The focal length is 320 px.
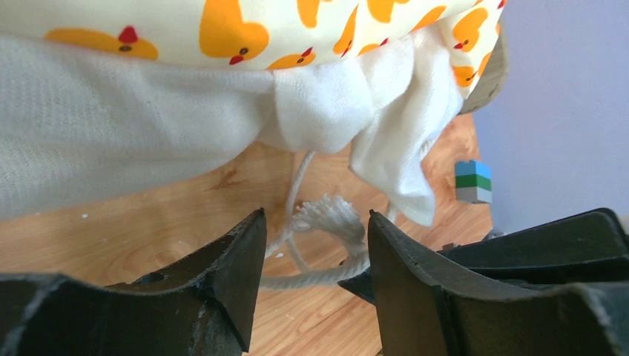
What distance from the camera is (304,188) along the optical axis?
0.271 meters

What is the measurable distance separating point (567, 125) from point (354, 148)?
22.28 inches

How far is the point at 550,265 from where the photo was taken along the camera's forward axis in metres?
0.140

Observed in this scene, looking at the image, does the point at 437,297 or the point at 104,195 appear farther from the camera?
the point at 104,195

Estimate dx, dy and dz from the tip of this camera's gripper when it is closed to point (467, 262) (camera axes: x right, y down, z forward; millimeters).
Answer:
(71, 21, 2)

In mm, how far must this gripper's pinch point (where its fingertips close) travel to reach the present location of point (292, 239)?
111

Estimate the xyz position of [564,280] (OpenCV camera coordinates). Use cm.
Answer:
(10.7, 4.4, 13.9)

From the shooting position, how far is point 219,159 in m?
0.110

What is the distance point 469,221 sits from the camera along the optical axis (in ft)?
1.701

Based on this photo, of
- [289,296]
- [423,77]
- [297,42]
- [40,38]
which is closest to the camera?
[40,38]

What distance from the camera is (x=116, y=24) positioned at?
0.049 meters

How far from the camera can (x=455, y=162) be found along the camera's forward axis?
1.644ft

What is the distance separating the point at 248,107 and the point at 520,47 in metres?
0.623

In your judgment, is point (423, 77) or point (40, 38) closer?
point (40, 38)

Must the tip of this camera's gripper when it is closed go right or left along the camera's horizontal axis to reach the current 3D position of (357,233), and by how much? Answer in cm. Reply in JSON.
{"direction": "right", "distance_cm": 1.9}

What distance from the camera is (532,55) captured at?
54.3cm

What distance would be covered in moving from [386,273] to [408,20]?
8.6cm

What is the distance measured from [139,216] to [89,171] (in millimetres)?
116

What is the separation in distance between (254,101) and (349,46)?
3.5 cm

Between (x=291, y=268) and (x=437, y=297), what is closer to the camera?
(x=437, y=297)

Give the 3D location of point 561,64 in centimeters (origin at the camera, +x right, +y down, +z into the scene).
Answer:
(39.7, -19.1, 52.2)

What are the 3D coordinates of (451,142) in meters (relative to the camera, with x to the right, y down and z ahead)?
(0.204, -0.060, 0.498)

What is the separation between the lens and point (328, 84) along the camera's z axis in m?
0.104

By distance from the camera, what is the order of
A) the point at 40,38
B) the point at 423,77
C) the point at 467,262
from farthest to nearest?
the point at 467,262 > the point at 423,77 > the point at 40,38

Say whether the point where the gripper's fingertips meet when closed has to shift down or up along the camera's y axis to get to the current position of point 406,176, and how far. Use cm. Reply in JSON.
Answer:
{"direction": "up", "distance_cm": 1.9}

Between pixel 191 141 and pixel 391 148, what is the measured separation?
0.080 metres

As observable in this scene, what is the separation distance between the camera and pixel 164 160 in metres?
0.092
